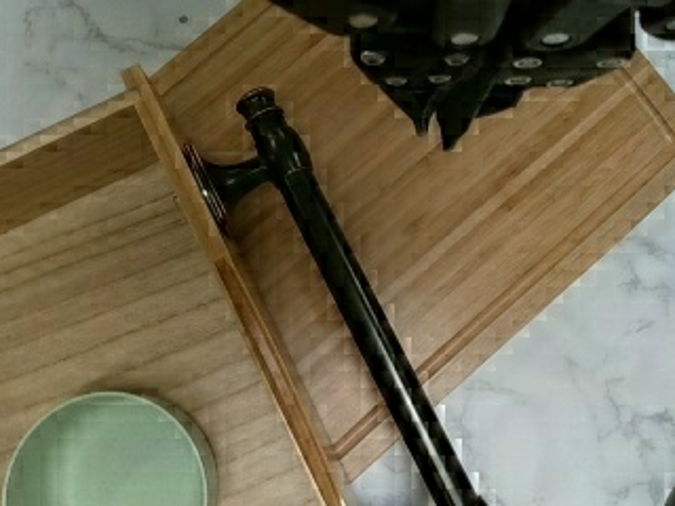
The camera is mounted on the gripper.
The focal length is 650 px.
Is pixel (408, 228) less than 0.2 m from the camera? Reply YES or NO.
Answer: NO
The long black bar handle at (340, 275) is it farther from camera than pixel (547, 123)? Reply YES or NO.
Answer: NO
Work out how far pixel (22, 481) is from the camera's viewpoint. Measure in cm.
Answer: about 35.7 cm
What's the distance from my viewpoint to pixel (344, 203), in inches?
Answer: about 17.3 in
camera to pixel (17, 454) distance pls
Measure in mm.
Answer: about 345 mm
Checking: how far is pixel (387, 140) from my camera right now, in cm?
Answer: about 44.6 cm
